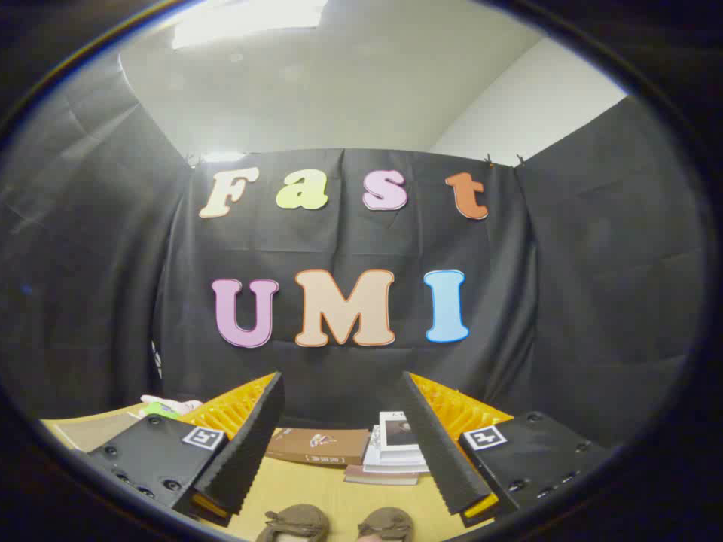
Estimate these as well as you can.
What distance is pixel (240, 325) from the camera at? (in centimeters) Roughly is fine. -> It's about 88 centimeters away.
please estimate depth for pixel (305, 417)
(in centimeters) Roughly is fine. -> Roughly 76 centimeters from the viewpoint.
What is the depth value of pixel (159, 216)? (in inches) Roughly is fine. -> Depth: 34 inches.
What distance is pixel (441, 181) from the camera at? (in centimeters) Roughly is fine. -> 104 centimeters or so.
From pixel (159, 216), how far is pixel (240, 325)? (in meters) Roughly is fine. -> It's about 0.73 meters.
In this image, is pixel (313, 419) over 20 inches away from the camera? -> Yes
